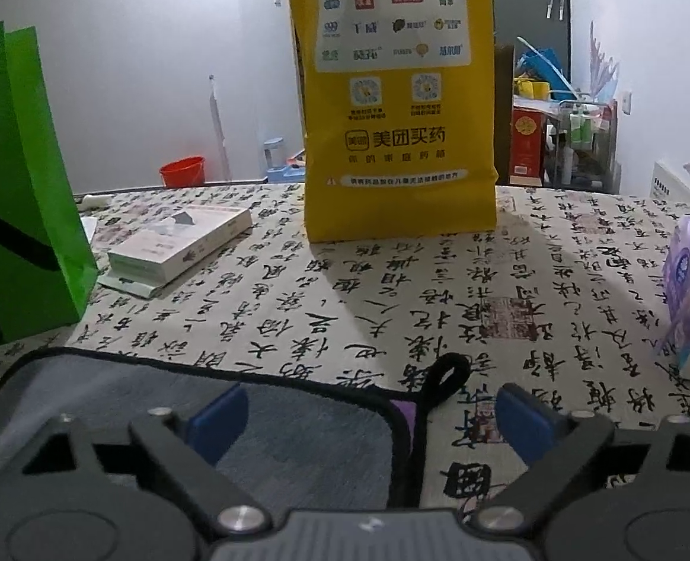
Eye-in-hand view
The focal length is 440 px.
Depth comparison between the point at (172, 354) and the point at (326, 238): which is farther?
The point at (326, 238).
Which is nearer to the camera, would you say: the point at (150, 51) or the point at (139, 239)?
The point at (139, 239).
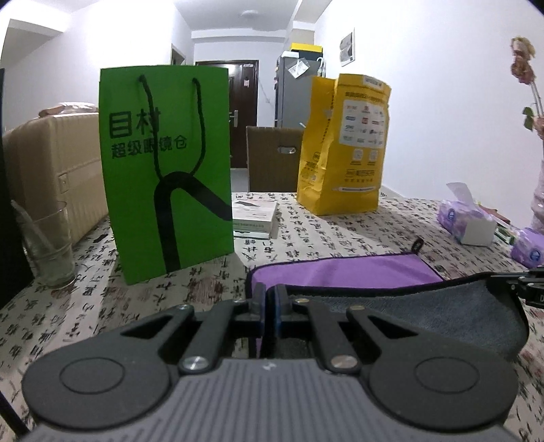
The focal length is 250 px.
Depth comparison between the point at (435, 231) and the point at (310, 51): which is farther?
The point at (310, 51).
Which is nearer to the camera, would you say: the point at (368, 40) or the point at (207, 149)?
The point at (207, 149).
